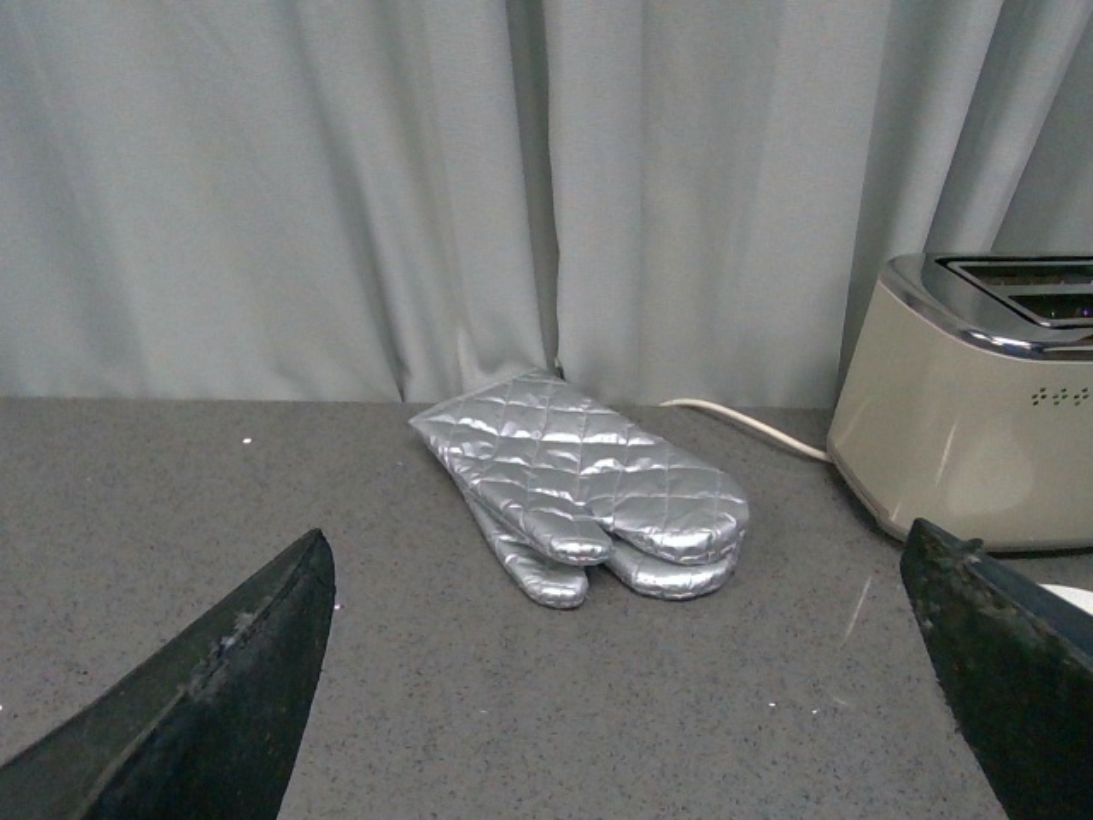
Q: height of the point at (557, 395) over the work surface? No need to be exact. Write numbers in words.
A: Four centimetres.
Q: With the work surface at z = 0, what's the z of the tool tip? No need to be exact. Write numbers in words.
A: Twenty-eight centimetres.
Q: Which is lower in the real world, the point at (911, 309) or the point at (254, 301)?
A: The point at (254, 301).
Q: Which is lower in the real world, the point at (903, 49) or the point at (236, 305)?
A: The point at (236, 305).
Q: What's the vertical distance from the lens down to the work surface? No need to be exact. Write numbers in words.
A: Thirty-five centimetres.
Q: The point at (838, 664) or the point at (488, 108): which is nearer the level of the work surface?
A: The point at (838, 664).
